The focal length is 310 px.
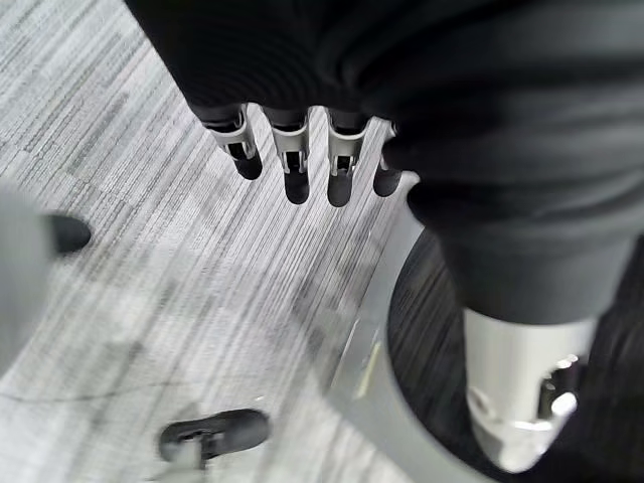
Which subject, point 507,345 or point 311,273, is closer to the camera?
point 507,345

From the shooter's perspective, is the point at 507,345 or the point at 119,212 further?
the point at 119,212

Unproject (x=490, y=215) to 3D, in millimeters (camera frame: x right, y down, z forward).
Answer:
(32, -9, 62)

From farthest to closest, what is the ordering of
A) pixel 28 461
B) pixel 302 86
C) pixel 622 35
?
1. pixel 28 461
2. pixel 302 86
3. pixel 622 35

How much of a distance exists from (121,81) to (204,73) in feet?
2.039

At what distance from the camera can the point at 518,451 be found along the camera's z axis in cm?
8.6

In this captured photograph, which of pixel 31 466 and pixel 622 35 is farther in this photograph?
pixel 31 466

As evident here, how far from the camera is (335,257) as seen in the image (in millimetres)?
641

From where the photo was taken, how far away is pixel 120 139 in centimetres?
53.0

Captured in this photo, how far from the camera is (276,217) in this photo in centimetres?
60.8

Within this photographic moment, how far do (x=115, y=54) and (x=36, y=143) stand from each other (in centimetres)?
19.9

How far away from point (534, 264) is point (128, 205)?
60.4 centimetres

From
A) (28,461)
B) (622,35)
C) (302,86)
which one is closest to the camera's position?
(622,35)

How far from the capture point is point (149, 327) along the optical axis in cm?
52.1

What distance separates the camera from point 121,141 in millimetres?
530

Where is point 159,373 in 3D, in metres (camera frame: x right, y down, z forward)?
(-0.278, 0.188, 0.519)

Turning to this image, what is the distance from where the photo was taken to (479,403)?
0.293 ft

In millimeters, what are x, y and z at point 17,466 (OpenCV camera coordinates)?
(-452, 301, 445)

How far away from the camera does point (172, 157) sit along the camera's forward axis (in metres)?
0.555

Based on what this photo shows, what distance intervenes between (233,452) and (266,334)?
0.204 meters

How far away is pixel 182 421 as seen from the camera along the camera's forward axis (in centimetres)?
52.4

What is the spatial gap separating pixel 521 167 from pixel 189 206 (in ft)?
1.907
